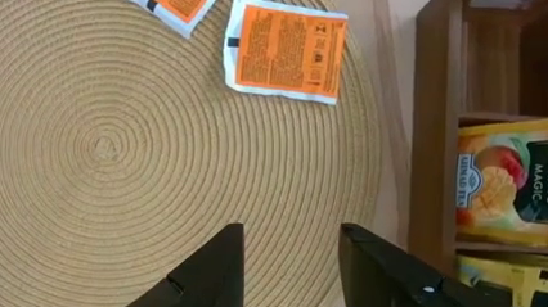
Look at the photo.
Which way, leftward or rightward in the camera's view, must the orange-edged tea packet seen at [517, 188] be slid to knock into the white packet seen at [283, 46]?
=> leftward
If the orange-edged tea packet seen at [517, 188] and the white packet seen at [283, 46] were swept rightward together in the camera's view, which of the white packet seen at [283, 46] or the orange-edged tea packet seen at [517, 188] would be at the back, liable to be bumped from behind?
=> the white packet
